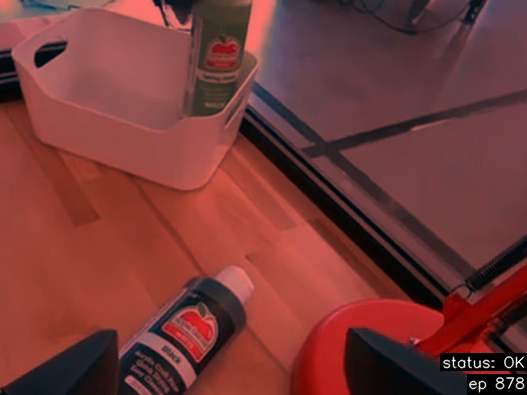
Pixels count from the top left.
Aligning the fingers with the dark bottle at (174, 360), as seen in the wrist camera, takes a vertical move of 4 inches down.
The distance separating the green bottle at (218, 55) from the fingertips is 15 inches.
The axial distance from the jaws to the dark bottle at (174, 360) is 6 inches.
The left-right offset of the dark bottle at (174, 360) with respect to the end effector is 1 inch to the left.
